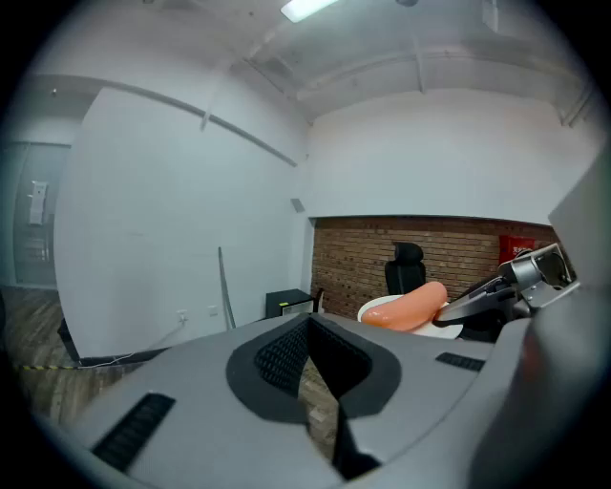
the spot at pixel [264, 298] distance from lens (metres):
1.61
the spot at pixel [428, 230] z distance from camera (metres):
1.23
depth difference (the spot at pixel [319, 276] farther than the spot at pixel [243, 289]) (metres):
0.58
estimated 3D distance, the spot at pixel [298, 265] to the spot at pixel [412, 207] (metres):
1.51
camera range to the spot at pixel [210, 280] (metres):
1.13
the spot at pixel [298, 265] depth (from camera) (metres):
1.92
